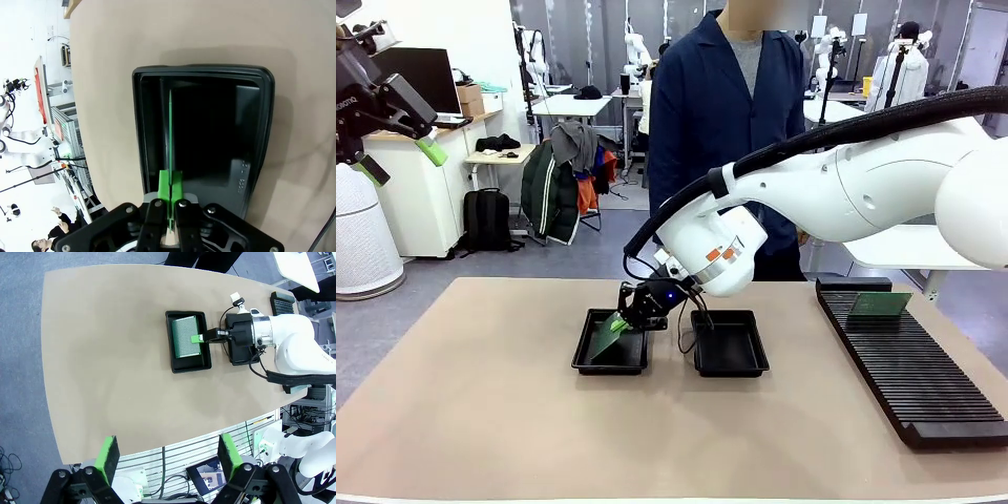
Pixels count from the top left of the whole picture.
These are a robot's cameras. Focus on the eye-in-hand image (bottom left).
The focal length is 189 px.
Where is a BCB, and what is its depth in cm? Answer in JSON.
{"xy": [184, 337], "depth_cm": 56.4}
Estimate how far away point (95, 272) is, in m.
0.49
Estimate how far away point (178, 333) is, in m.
0.57
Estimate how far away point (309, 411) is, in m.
1.85
